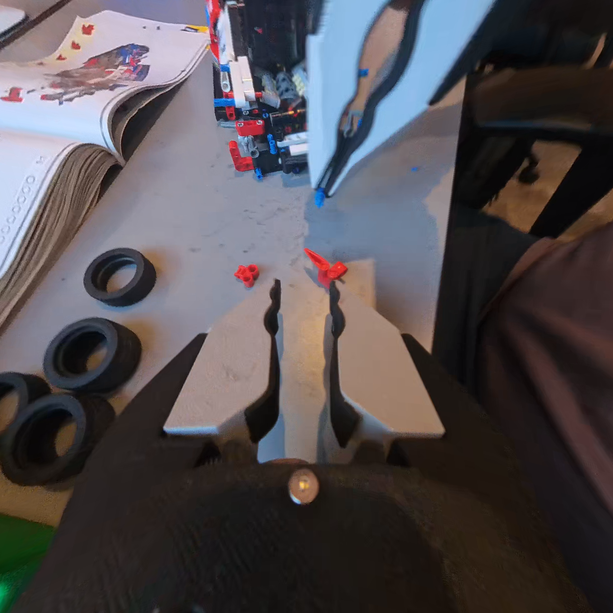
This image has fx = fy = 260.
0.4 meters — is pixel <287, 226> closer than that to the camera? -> yes
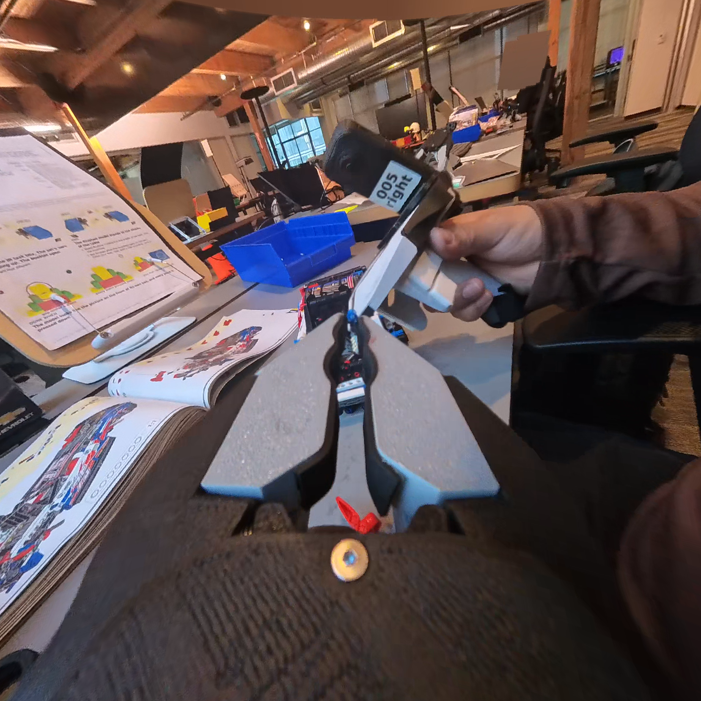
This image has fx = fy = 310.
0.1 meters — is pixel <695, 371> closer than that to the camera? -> no
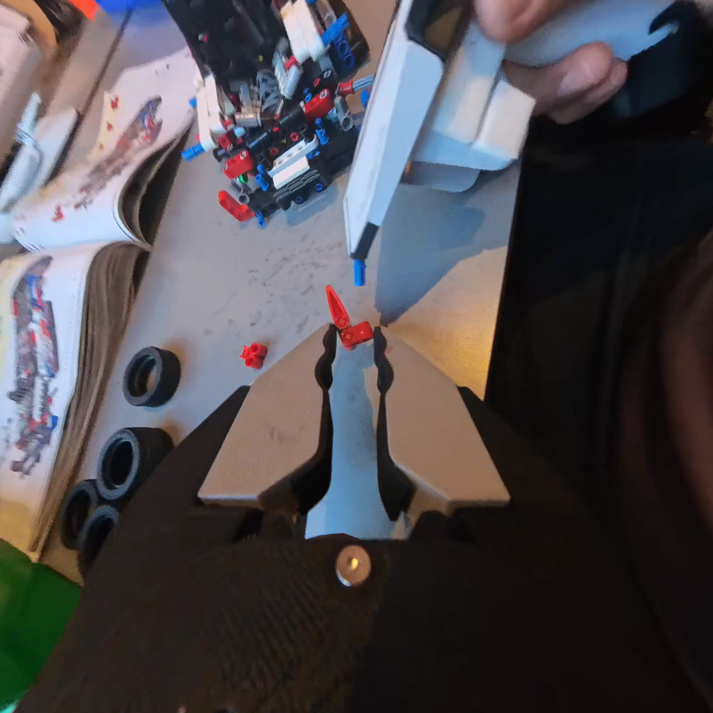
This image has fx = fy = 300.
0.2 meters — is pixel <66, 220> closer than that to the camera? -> no
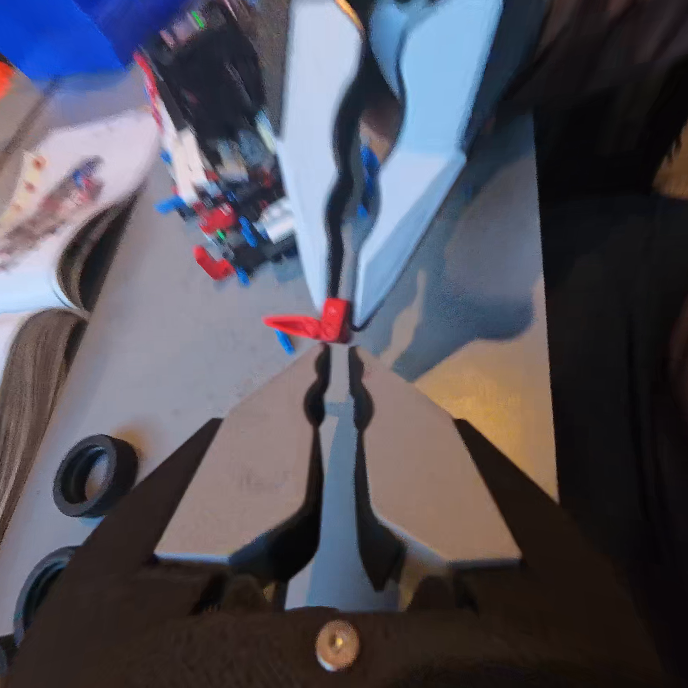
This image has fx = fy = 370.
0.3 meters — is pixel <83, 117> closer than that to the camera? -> no
